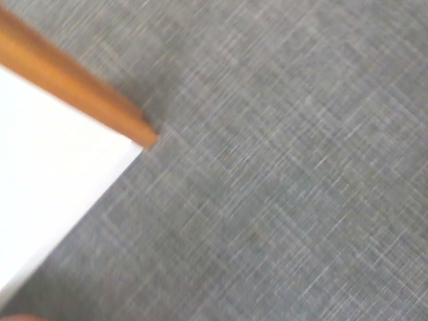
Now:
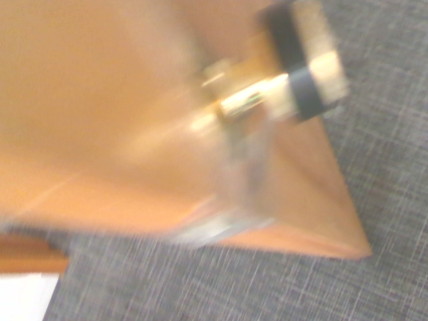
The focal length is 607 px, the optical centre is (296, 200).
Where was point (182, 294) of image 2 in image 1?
[259, 214]
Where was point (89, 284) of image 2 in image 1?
[170, 169]
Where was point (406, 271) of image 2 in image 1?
out of view
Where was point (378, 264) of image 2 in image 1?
out of view
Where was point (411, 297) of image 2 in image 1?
out of view
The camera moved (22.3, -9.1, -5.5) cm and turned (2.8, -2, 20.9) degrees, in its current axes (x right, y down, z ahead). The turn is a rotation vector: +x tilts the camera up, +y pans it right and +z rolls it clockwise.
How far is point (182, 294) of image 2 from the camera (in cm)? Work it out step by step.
Same point in image 1: (259, 214)
Lens distortion: small
With the camera's turn undone = (259, 214) rotated by (-2.8, 2, -20.9) degrees = (292, 252)
Parallax in x = 292 - 182 = 110 px
Pixels from centre = 292 - 296 = -4 px
Depth = (focal length × move right - pixels from centre × move ahead) / parallax = (607 × 22.3 - (-4) × (-5.5)) / 110 = (13536.1 - 22) / 110 = 13514.1 / 110 = 122.9 cm
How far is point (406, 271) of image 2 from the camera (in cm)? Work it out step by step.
Same point in image 1: out of view, so can't triangulate
Depth ≈ 116.1 cm
